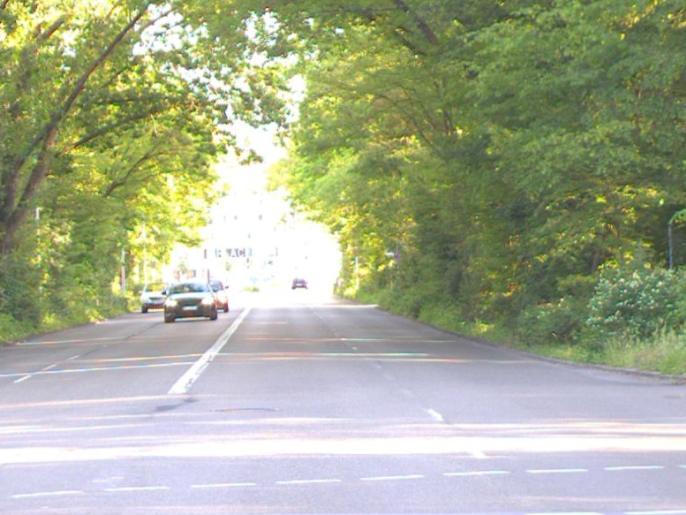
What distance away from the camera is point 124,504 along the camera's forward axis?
20.6m

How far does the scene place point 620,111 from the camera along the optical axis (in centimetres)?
5624

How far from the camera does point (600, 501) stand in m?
20.6

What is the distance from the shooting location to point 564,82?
2225 inches

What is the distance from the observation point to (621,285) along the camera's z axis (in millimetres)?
58248

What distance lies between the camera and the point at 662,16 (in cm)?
5914

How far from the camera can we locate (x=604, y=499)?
20.7 meters

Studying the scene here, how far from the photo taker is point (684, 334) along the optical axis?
5017 cm

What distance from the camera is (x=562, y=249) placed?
2475 inches
